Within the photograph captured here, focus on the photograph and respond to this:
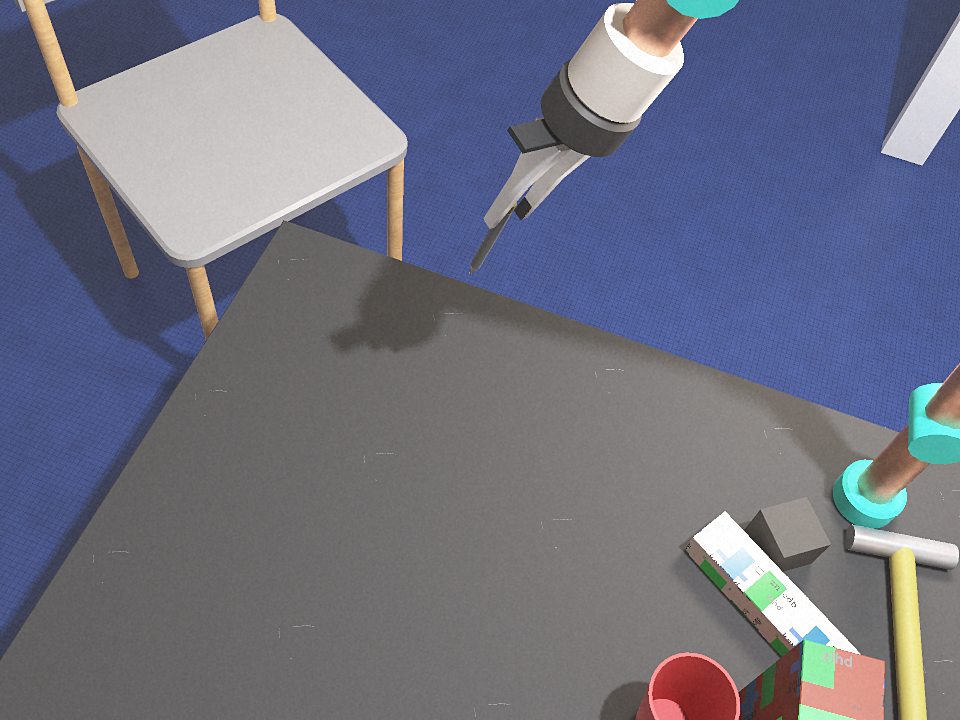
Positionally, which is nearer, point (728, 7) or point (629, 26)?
point (728, 7)

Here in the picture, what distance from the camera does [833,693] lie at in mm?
754

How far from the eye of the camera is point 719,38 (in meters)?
2.515

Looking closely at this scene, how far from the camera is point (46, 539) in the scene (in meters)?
1.655

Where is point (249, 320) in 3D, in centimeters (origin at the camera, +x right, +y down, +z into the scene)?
(-27.0, -4.6, 113.2)

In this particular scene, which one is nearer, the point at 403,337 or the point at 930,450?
the point at 930,450

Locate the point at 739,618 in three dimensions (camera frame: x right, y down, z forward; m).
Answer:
(0.264, 0.263, 0.985)

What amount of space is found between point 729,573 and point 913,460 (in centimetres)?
21.0

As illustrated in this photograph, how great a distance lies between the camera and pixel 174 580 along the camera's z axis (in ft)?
3.147

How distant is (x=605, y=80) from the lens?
0.675 metres

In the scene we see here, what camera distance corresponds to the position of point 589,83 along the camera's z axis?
26.95 inches

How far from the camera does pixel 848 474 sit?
104.5 centimetres

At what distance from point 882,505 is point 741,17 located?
6.205 ft

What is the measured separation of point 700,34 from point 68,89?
162.2 centimetres

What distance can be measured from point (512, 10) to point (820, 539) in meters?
1.894

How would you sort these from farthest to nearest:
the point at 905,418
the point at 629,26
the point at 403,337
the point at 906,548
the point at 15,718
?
the point at 905,418, the point at 403,337, the point at 906,548, the point at 15,718, the point at 629,26

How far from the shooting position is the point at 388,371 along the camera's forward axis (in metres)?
1.109
